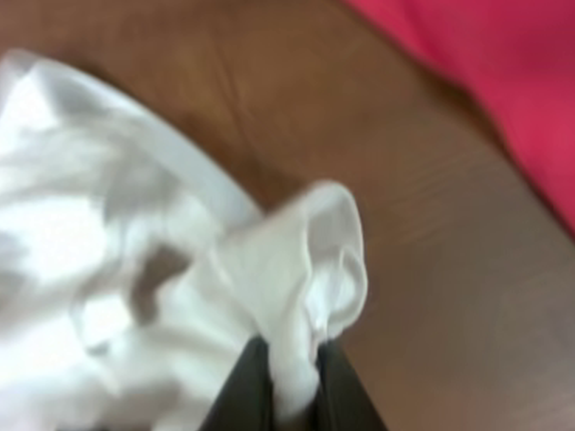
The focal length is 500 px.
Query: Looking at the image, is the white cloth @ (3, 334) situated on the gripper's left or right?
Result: I'm going with left.
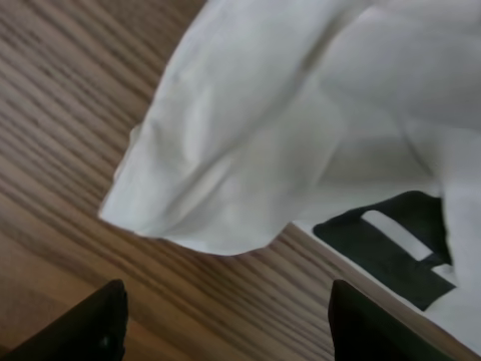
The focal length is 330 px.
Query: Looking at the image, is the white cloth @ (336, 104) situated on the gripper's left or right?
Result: I'm going with right.
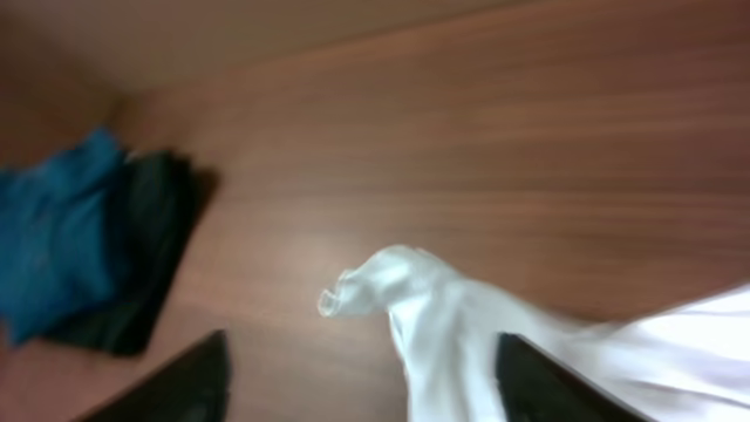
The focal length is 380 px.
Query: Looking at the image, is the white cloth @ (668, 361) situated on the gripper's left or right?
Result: I'm going with right.
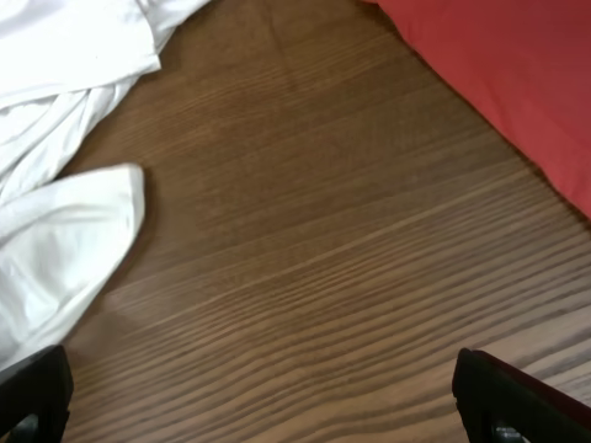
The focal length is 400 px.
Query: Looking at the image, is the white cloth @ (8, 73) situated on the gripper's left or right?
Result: I'm going with left.
